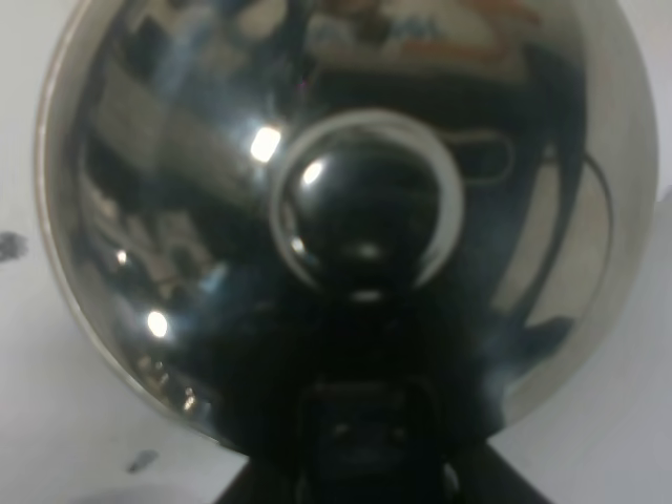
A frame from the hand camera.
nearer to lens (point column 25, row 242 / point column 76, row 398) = point column 25, row 242
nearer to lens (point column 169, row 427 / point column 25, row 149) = point column 25, row 149
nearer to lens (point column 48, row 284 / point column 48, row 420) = point column 48, row 284
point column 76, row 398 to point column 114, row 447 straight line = 3.2 cm
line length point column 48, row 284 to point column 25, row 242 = 1.6 cm
